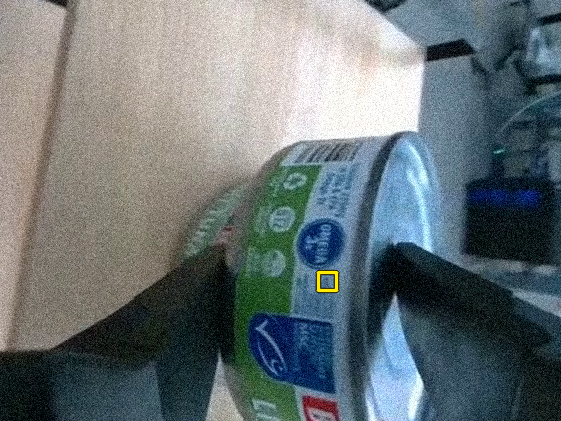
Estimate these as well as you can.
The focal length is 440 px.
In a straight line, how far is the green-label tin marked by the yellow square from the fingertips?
1.0 in
